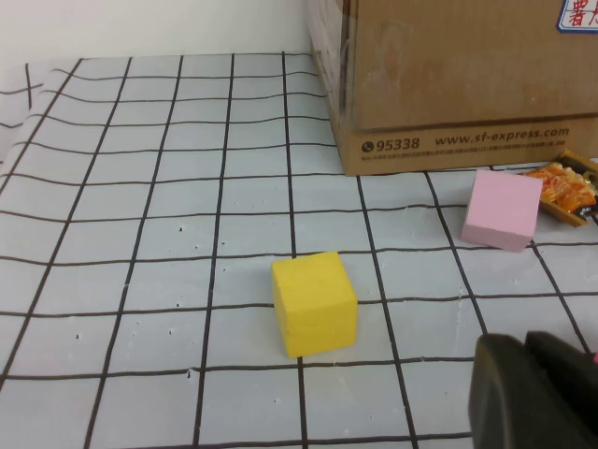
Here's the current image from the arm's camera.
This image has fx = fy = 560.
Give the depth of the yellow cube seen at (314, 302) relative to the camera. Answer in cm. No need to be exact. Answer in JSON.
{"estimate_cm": 27}

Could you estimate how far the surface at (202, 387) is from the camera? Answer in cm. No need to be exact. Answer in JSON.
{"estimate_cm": 27}

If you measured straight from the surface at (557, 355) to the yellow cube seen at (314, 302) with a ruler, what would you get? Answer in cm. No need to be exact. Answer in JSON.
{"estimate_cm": 17}

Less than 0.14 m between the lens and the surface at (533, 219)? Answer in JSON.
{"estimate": false}

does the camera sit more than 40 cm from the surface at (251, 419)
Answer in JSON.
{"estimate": false}

